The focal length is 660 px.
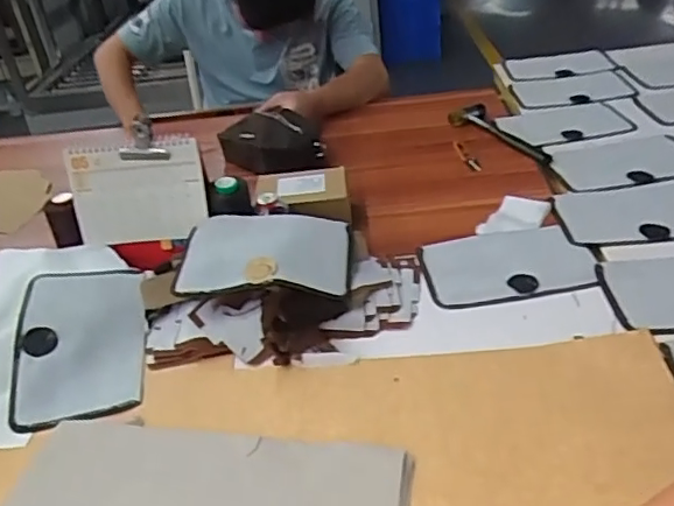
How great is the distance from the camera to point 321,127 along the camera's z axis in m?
1.19

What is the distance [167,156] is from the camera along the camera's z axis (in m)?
0.84

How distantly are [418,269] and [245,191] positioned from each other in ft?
0.81

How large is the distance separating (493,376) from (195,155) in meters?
0.45

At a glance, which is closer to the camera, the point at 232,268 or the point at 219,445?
the point at 219,445

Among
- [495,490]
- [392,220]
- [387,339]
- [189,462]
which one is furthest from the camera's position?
[392,220]

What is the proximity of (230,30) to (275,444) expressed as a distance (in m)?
1.09

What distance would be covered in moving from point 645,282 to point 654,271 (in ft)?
0.09

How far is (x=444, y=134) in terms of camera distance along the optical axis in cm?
114.7

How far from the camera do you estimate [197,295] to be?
0.77 meters

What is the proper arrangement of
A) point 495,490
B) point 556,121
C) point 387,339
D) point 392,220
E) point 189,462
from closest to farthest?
point 495,490, point 189,462, point 387,339, point 392,220, point 556,121

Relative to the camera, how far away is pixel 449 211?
0.95 m

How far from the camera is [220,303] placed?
2.509 feet

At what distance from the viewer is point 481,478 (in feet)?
1.91

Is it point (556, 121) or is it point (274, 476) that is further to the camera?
point (556, 121)

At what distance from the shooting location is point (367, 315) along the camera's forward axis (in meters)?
0.77

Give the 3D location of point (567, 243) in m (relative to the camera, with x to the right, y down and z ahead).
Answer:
(0.295, -0.013, 0.844)

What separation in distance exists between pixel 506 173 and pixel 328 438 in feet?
1.81

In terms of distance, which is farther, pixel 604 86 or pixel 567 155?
pixel 604 86

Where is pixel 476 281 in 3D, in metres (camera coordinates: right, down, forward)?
(0.173, 0.035, 0.817)

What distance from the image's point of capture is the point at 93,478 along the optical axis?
63.5 centimetres

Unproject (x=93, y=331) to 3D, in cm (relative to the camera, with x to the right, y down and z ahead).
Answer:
(-28.3, 9.2, 76.6)

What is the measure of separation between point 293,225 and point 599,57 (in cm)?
83.8
